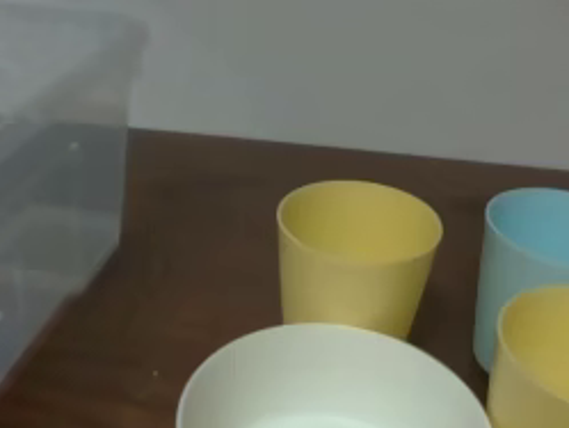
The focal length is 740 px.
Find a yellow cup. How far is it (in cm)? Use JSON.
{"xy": [359, 230], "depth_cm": 37.8}
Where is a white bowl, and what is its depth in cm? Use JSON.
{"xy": [334, 426], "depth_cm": 33.4}
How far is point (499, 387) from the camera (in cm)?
27.4
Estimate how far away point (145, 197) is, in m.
0.52
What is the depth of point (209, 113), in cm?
60.9
